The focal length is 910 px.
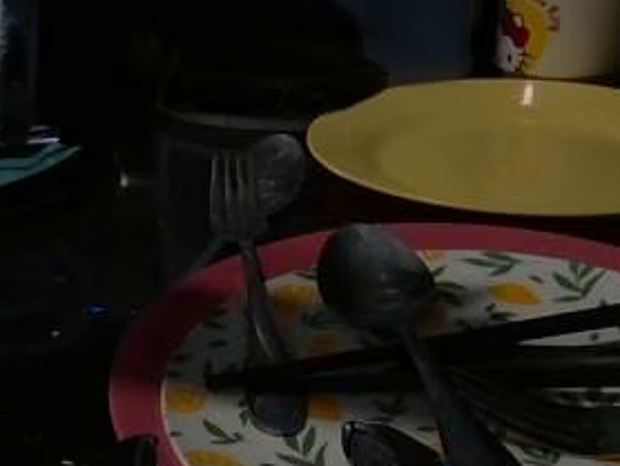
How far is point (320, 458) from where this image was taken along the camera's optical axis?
25.3 centimetres

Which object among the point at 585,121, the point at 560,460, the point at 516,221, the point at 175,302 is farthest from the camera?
the point at 585,121

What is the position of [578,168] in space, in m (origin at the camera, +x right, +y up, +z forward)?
(0.134, 0.032, 0.480)

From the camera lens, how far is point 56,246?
413 millimetres

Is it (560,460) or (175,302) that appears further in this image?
(175,302)

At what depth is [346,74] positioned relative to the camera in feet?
0.889

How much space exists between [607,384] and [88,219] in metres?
0.264

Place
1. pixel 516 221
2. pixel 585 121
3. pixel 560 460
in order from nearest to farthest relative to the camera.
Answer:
pixel 560 460 < pixel 516 221 < pixel 585 121

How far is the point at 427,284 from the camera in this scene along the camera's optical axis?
32.3 centimetres

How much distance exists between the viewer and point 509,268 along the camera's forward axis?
13.67 inches

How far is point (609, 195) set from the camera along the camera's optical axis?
439mm

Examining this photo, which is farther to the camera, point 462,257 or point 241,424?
point 462,257

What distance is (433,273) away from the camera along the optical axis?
0.348 meters

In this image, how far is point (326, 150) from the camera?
1.536 feet

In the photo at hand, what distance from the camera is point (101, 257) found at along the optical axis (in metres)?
0.401

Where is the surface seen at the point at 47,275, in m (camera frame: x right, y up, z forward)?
(-0.116, -0.018, 0.384)

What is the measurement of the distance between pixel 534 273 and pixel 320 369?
10.6cm

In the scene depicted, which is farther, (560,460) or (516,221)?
(516,221)

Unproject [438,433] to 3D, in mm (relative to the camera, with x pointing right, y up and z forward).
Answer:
(35, -56, 250)

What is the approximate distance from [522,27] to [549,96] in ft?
0.164

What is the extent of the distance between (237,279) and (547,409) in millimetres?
124

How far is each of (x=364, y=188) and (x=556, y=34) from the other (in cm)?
18.4
